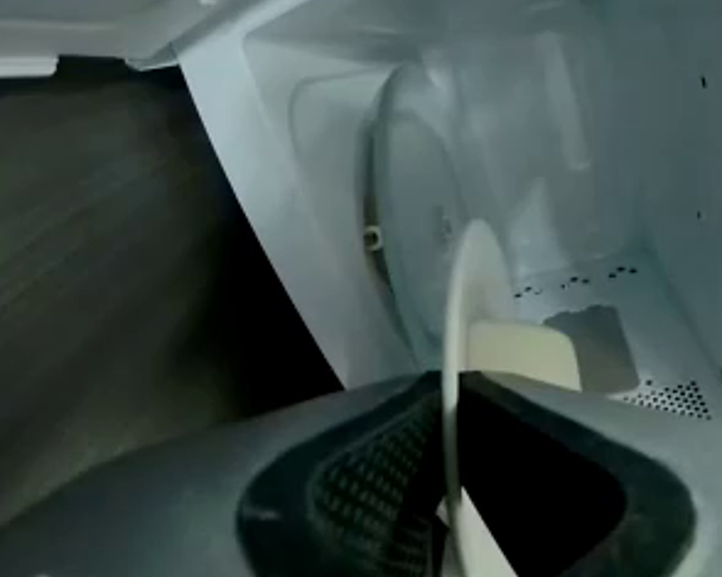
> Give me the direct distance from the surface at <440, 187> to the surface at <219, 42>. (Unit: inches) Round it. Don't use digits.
Eight inches
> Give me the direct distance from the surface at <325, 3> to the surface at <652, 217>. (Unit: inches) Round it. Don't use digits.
Thirteen inches
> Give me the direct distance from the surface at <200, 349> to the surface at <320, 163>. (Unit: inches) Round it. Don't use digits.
Three inches
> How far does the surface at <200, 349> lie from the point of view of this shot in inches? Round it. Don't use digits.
Six inches
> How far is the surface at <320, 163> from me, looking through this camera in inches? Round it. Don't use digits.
Six inches
